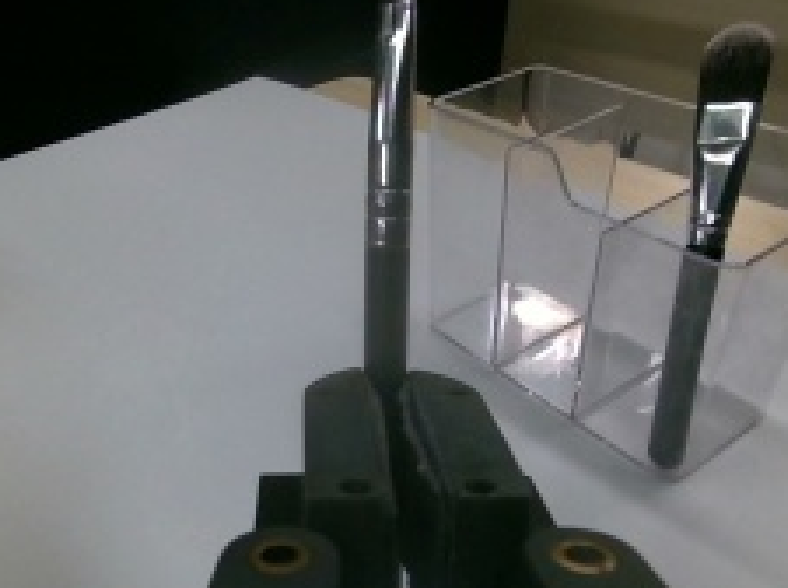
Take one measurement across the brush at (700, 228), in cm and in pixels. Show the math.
True span ≈ 13.8 cm
Edge pixels: (650, 457), (745, 26)
Span in pixels = √((745 - 650)² + (457 - 26)²) = 441 px
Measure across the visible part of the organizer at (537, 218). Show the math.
True span ≈ 11.4 cm
Edge pixels: (555, 406), (658, 97)
Span in pixels = √((658 - 555)² + (406 - 97)²) = 326 px
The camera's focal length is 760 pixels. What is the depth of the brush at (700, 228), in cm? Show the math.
Depth = focal length · true span / span in pixels = 760 · 13.8 / 441 = 23.8 cm
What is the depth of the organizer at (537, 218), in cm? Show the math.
Depth = focal length · true span / span in pixels = 760 · 11.4 / 326 = 26.6 cm
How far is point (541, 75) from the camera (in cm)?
29.5
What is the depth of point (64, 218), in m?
0.457
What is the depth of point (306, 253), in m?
0.400
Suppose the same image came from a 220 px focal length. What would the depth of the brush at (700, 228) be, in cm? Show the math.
Depth = focal length · true span / span in pixels = 220 · 13.8 / 441 = 6.9 cm
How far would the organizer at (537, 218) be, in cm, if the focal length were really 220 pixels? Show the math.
Depth = focal length · true span / span in pixels = 220 · 11.4 / 326 = 7.7 cm
